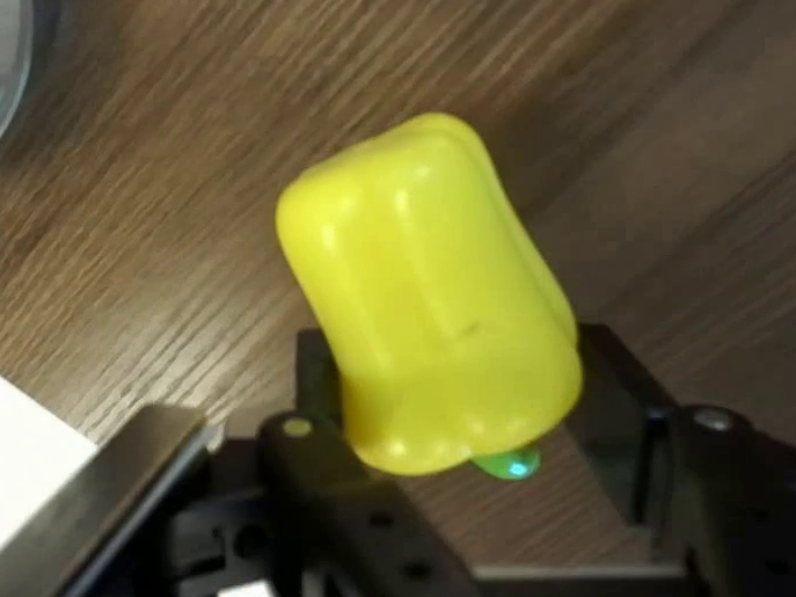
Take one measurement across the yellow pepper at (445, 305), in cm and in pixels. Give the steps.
True size ≈ 4.6 cm
Endpoints: (328, 345), (551, 270)
Size in pixels = √((551 - 328)² + (345 - 270)²) = 235 px
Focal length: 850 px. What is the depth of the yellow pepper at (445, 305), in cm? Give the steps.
Depth = focal length · true size / size in pixels = 850 · 4.6 / 235 = 16.6 cm
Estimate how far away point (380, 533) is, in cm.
9.3
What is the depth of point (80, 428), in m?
0.274
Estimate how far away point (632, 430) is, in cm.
13.8
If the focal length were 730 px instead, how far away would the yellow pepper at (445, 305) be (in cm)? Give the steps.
Depth = focal length · true size / size in pixels = 730 · 4.6 / 235 = 14.3 cm
